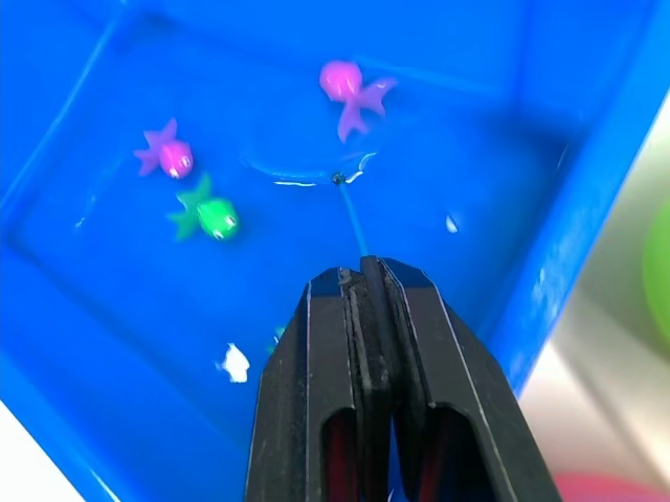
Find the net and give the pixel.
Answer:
(304, 174)

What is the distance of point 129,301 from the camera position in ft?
0.607

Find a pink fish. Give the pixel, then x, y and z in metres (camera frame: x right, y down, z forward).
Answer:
(354,92), at (0.008, -0.065, 0.173)

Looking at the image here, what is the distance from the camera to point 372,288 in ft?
0.262

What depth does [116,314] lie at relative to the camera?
18.5 centimetres

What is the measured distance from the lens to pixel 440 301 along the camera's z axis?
7.1 centimetres

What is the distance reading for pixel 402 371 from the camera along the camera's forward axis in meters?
0.063

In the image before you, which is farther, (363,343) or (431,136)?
(431,136)

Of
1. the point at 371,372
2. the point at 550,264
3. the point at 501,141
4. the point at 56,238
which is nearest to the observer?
the point at 371,372

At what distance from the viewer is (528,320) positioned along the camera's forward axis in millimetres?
91

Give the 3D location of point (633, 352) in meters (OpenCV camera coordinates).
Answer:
(0.111, 0.039, 0.150)

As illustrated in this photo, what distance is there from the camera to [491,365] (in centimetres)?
6.2

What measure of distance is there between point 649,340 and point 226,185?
7.09 inches

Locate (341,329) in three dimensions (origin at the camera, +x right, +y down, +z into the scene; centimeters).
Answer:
(0.1, 1.3, 6.6)

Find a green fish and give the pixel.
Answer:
(209, 215)

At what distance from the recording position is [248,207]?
0.179 m

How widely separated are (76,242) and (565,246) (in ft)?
0.712

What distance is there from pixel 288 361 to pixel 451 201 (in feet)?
0.363

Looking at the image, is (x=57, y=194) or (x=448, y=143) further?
(x=57, y=194)
